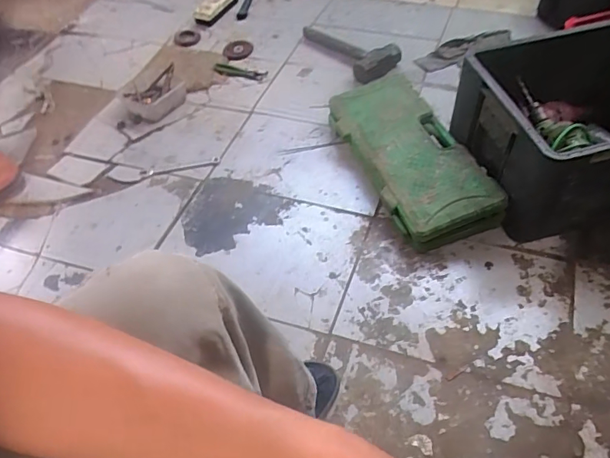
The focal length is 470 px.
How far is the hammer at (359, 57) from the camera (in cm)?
130.6
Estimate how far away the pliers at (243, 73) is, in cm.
128.9
